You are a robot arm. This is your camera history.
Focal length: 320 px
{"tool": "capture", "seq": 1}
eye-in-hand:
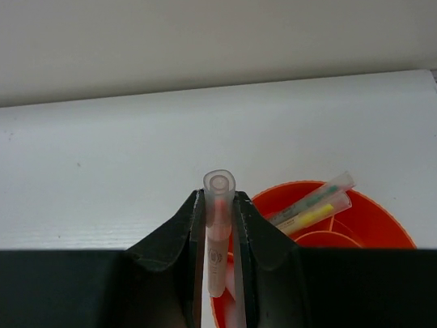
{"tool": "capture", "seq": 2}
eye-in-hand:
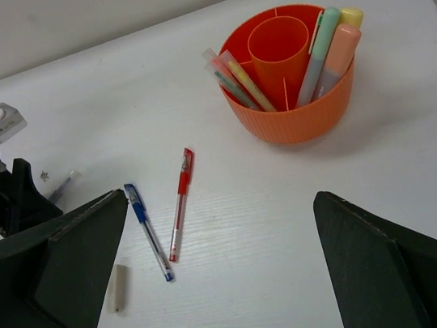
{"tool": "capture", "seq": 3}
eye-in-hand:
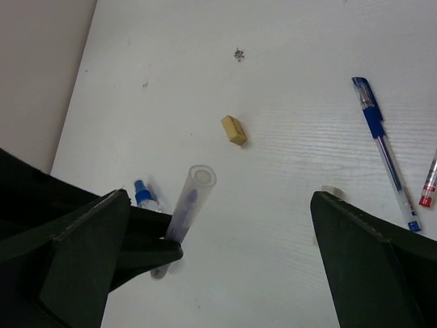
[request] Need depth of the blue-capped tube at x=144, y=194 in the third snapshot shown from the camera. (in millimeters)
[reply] Approximately 448 mm.
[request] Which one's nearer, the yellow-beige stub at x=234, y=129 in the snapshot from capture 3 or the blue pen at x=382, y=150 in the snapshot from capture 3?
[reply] The blue pen.
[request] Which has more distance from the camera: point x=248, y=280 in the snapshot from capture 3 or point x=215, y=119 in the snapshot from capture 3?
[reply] Point x=215, y=119 in the snapshot from capture 3.
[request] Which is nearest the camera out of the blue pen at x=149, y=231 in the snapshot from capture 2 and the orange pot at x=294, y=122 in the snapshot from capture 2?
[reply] The orange pot.
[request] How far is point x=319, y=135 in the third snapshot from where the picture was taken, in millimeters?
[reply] Approximately 320 mm.
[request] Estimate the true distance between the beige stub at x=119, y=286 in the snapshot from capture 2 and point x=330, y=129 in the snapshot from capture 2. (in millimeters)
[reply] Approximately 318 mm.
